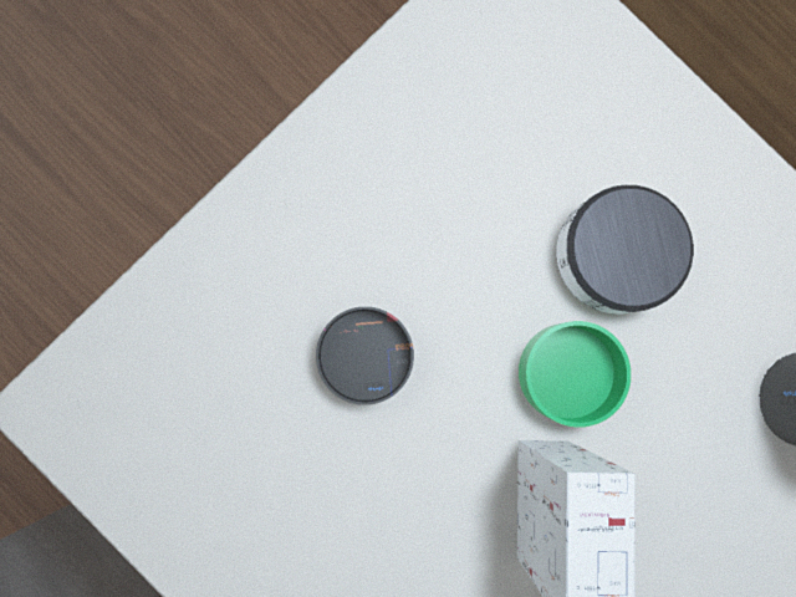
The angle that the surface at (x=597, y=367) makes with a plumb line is 90 degrees.
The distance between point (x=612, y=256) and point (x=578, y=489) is 0.167 m.
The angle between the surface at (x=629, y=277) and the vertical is 90 degrees.
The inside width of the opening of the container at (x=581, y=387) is 0.064 m.
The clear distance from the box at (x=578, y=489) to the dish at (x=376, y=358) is 0.088 m.
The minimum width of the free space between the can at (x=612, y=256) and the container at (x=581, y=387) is 0.013 m.
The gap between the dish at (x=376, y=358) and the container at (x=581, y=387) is 0.073 m.
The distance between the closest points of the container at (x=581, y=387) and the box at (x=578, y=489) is 0.012 m.
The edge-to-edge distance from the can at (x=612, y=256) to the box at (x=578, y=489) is 0.092 m.
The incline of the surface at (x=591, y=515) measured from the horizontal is 0 degrees.
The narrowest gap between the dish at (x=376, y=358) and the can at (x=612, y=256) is 0.114 m.
